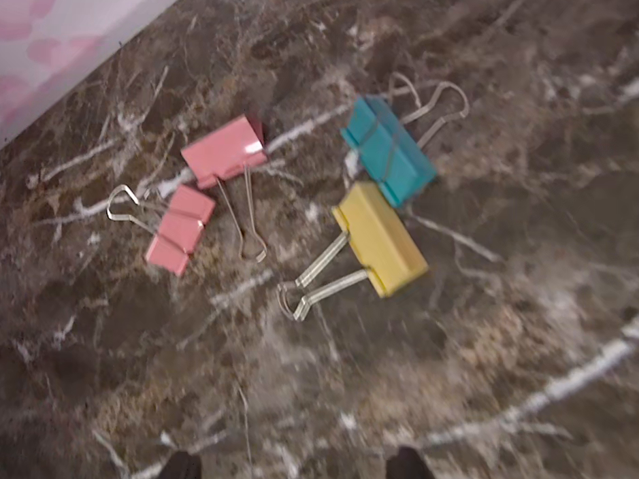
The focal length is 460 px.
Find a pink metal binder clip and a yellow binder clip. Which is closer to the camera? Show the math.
Pink metal binder clip: at (188, 213), depth ≈ 29.0 cm
Yellow binder clip: at (373, 233), depth ≈ 23.1 cm
Compare the depths: 23.1 < 29.0
Closer: yellow binder clip
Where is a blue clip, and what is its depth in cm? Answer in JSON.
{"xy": [396, 162], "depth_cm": 22.8}
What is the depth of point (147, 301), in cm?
31.3
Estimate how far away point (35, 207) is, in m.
0.381
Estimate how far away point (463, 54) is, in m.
0.237
